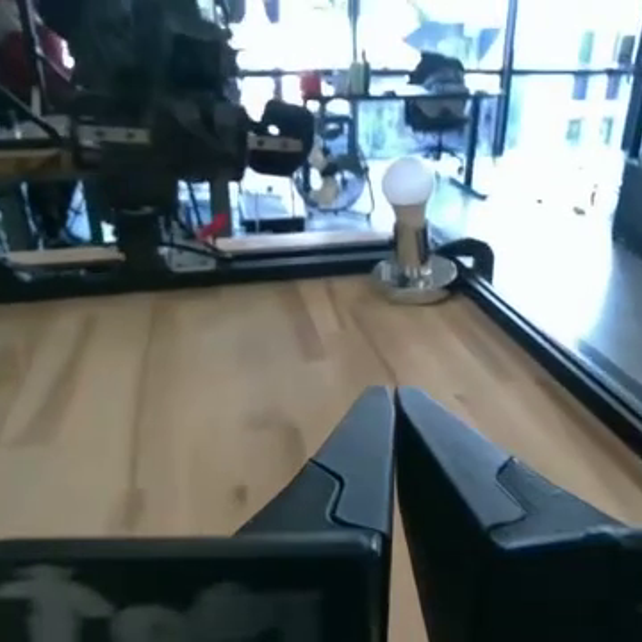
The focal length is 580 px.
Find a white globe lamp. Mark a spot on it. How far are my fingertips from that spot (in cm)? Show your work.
Where the fingertips would meet: at (402, 415), depth ≈ 10.9 cm
White globe lamp: at (405, 184), depth ≈ 61.5 cm
Ahead = object depth - fingertip depth = 61.5 - 10.9 = 50.6 cm
Right of the fingertips ≈ 5.3 cm
Down from the fingertips ≈ -15.8 cm
Distance = sqrt(ahead^2 + right^2 + down^2) = sqrt(50.6^2 + 5.3^2 + (-15.8)^2) = 53.3 cm
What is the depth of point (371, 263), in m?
0.732
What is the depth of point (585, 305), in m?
2.761
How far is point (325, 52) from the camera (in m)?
4.197
